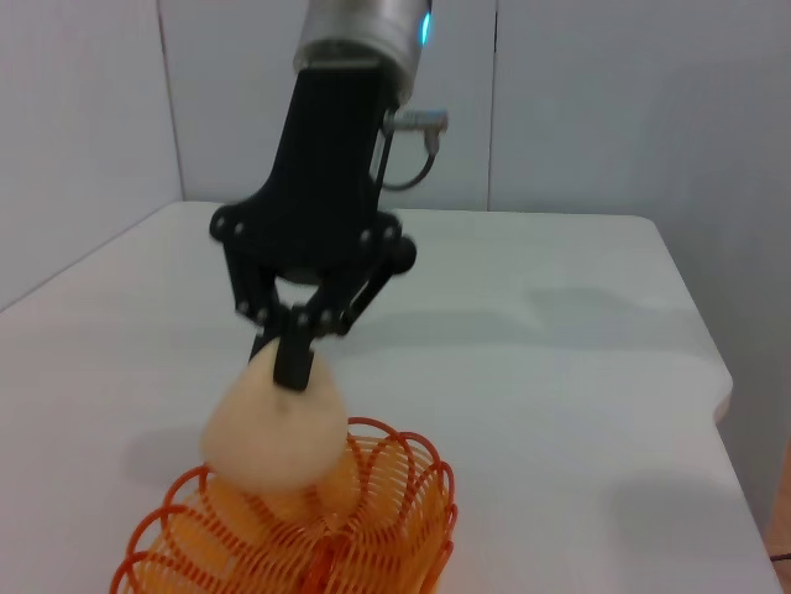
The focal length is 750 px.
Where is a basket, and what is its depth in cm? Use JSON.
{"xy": [368, 531], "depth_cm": 38.3}
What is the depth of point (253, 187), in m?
0.915
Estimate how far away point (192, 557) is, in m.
0.333
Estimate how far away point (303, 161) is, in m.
0.326
